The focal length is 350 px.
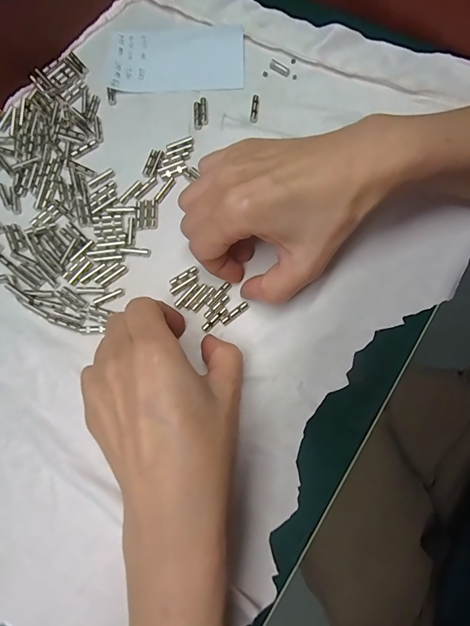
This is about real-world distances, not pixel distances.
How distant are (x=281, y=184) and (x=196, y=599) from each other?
7.13 inches

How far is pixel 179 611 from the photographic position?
0.443ft

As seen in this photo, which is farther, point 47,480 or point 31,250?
point 31,250

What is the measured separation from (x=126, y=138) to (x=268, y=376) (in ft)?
0.656

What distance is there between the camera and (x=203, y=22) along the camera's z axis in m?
0.279

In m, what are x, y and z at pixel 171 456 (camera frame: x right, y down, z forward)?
(-0.026, 0.060, 0.148)

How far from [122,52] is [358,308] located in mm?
266

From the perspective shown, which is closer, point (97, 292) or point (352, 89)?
point (97, 292)

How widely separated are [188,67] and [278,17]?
0.272 ft

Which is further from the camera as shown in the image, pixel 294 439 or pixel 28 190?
pixel 28 190

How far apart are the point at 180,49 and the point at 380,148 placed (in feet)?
0.652

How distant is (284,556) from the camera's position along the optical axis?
7.80 inches

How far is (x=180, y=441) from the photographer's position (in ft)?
0.491

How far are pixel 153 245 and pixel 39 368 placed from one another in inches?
4.27

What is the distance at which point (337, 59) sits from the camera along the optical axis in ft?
0.879

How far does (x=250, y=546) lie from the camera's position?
0.199 m

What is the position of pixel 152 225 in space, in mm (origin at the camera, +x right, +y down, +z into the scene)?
(-57, -61, 244)

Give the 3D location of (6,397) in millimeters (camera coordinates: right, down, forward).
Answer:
(-144, 53, 222)

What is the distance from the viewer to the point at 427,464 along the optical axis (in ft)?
1.164

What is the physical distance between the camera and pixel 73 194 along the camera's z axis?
249mm

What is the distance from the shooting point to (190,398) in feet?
0.520
